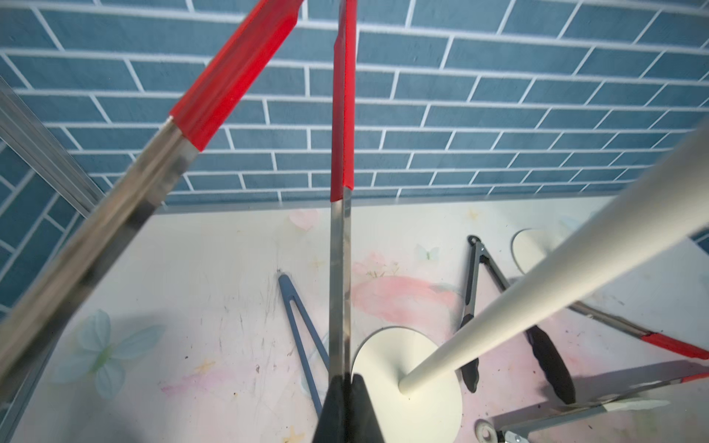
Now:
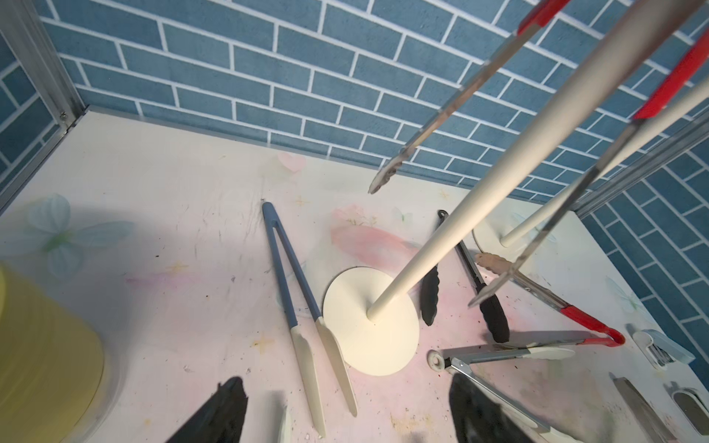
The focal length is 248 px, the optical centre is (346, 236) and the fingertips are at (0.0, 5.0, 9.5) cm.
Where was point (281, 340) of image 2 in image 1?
[311, 434]
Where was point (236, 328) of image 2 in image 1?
[266, 426]
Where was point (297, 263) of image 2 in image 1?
[318, 338]
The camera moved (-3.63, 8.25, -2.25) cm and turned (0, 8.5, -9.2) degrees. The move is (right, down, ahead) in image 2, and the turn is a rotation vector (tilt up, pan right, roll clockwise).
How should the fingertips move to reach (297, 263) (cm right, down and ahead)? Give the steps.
In image 1: (318, 338)
Lens distortion: small
With the camera's turn undone = (318, 338) rotated by (0, -8.5, 9.2) degrees = (263, 332)
Parallax in y = 332 - 263 = 69 px
Pixels from centre = 332 - 236 = 96 px
Depth = (focal length × move down - pixels from centre × move ahead) / parallax = (248 × 8.25 - 96 × (-2.25)) / 69 = (2046 - (-216)) / 69 = 2262 / 69 = 32.8 cm
Right of the camera ≈ -6.6 cm
Down from the camera ≈ 3.3 cm
From the fingertips = (right, down, depth) - fingertips = (-6.6, 3.3, 32.8) - (0.0, 5.0, 9.5) = (-6.6, -1.7, 23.3) cm
Would the fingertips close on that exact spot? no
